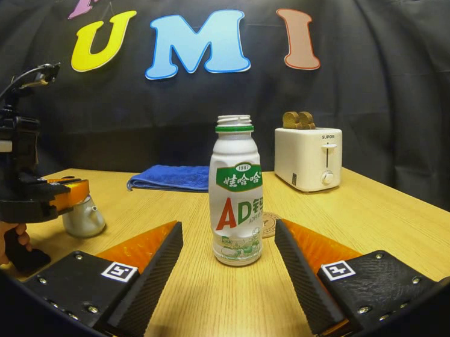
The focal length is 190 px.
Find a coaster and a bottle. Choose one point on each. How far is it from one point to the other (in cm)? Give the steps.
Coaster: at (270, 224), depth ≈ 29.8 cm
Bottle: at (236, 191), depth ≈ 18.0 cm
Offset across the image ≈ 12.6 cm
Depth offset = 29.8 - 18.0 = 11.8 cm
Straight-line distance = sqrt(offset across the image^2 + depth offset^2) = sqrt(12.6^2 + 11.8^2) = 17.3 cm
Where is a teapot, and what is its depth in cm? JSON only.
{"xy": [84, 220], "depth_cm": 21.9}
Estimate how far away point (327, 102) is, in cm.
61.3
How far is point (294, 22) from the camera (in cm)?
56.5
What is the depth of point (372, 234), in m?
0.203
